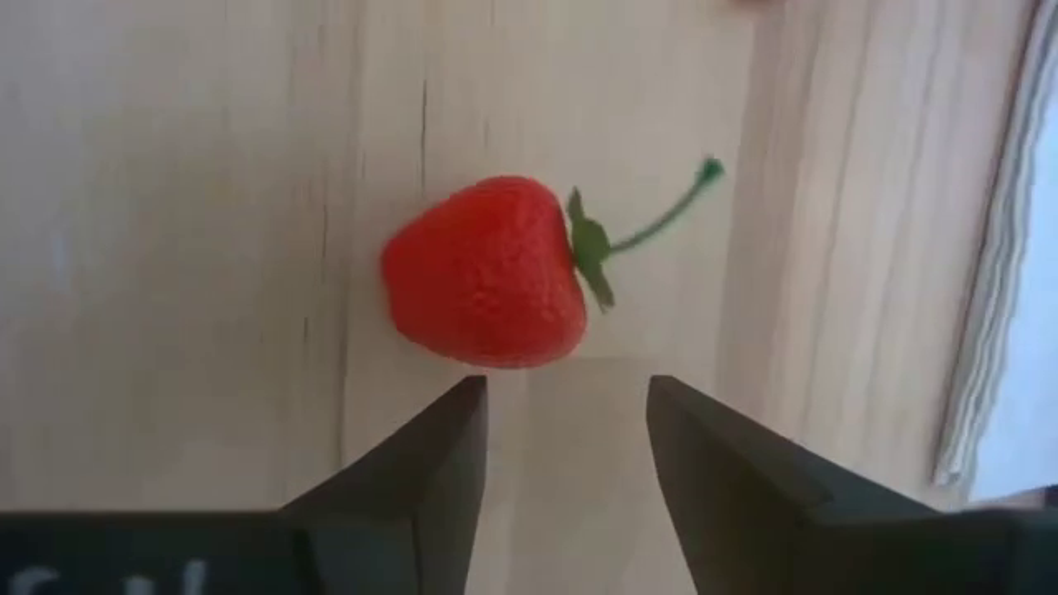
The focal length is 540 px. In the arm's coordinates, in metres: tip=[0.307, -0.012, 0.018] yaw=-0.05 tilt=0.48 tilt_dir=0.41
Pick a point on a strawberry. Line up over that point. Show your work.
Strawberry: at (488, 271)
Going straight down, the gripper lands at: (512, 357)
Gap right in the image ≈ -0.018 m
Gap up in the image ≈ 0.025 m
Image right, in the arm's axes = (cos(yaw), sin(yaw)) = (cos(-0.05), sin(-0.05)) = (0.999, -0.050)
Image up, in the arm's axes = (-sin(yaw), cos(yaw)) = (0.050, 0.999)
Move = gap right × image right + gap up × image up = -0.018 × (0.999, -0.050) + 0.025 × (0.050, 0.999) = (-0.017, 0.026) m
Target = tip + move = (0.307, -0.012) + (-0.017, 0.026) = (0.290, 0.014) m
Length of the move = √((-0.017)² + 0.026²) = 0.031 m
Lined up to begin with (within 0.02 m)? 0.031 ≥ 0.02, so no
